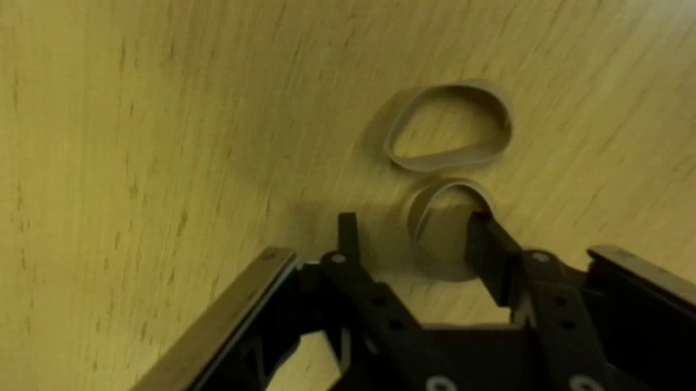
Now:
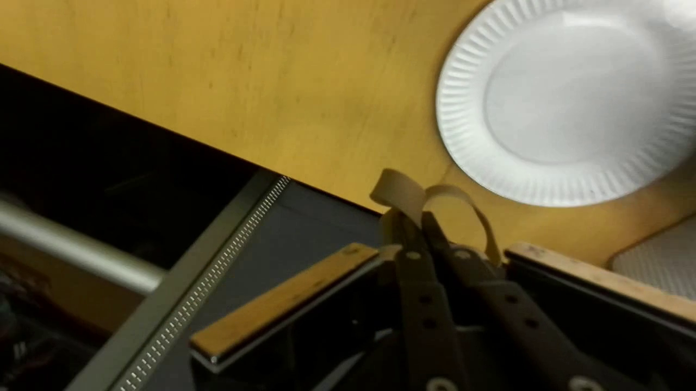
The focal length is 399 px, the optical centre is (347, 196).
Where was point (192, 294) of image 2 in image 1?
out of view
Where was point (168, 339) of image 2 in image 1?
out of view
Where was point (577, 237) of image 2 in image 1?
out of view
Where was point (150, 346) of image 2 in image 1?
out of view
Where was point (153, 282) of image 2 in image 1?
out of view
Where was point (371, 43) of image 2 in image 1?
hidden
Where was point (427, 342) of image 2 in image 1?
on the gripper
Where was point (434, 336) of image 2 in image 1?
on the gripper
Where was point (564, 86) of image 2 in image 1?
out of view
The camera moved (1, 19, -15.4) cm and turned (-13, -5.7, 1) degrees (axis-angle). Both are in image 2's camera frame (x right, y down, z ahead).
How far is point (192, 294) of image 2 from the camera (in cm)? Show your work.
Match in image 1: out of view, so can't triangulate
Depth by eye ≈ 45.4 cm
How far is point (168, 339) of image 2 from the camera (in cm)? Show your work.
Match in image 1: out of view, so can't triangulate
Depth by eye ≈ 40.7 cm
